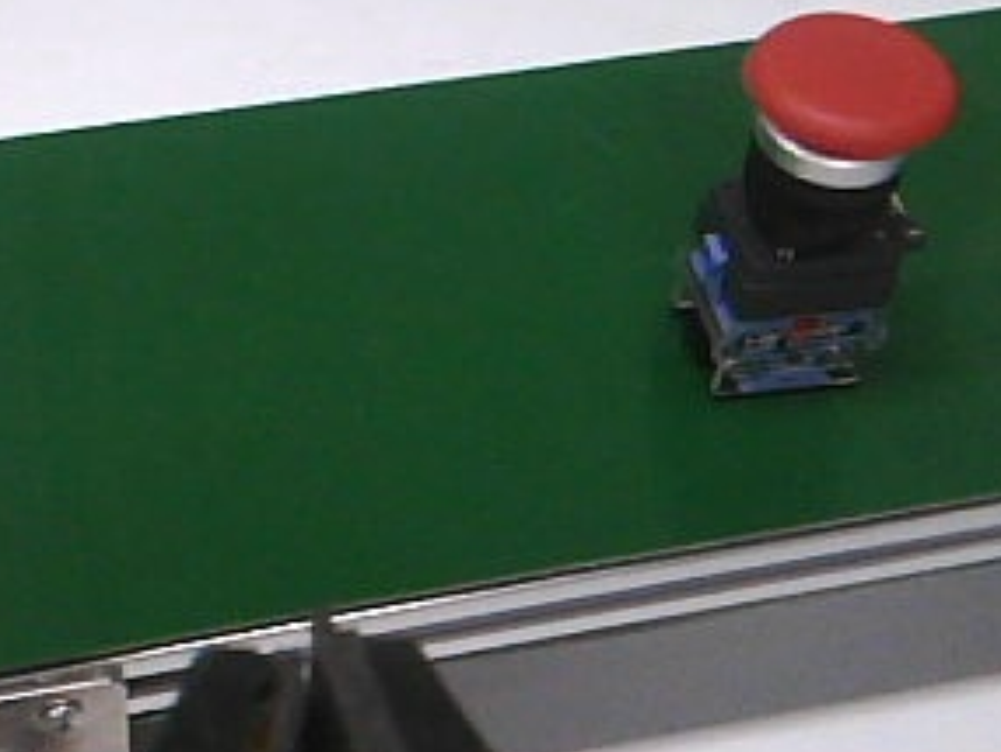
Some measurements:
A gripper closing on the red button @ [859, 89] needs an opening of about 3.7cm.
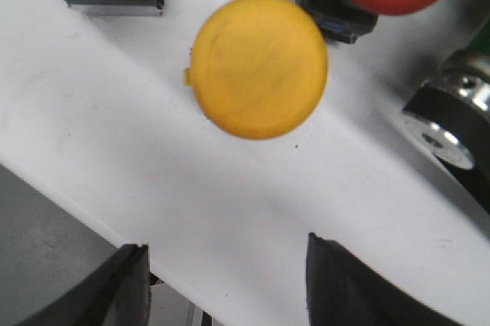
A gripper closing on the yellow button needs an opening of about 3.9cm.
